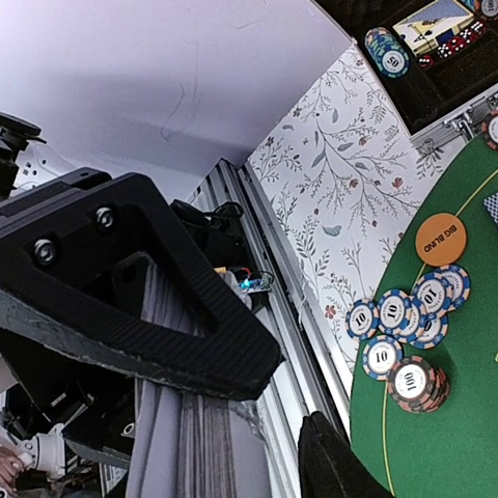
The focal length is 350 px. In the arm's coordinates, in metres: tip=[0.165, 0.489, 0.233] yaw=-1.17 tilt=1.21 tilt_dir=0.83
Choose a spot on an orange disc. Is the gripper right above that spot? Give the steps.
Orange disc: at (441, 233)
Spot straight below the gripper: (454, 415)
Offset right in the picture ≈ 0.030 m, after correcting for the viewing angle (in raw pixels, the point is left of the landing spot)
Offset up in the picture ≈ 0.149 m
Picture right, in the arm's axes = (cos(yaw), sin(yaw)) = (cos(-1.17), sin(-1.17)) = (0.390, -0.921)
Picture up, in the arm's axes = (-sin(yaw), cos(yaw)) = (0.921, 0.390)
Move = offset right × picture right + offset up × picture up = 0.030 × (0.390, -0.921) + 0.149 × (0.921, 0.390) = (0.149, 0.030) m
Target = tip + move = (0.165, 0.489) + (0.149, 0.030) = (0.314, 0.519) m
Distance to move = √(0.149² + 0.030²) = 0.152 m
Lined up (within 0.02 m)? 0.152 ≥ 0.02, so no
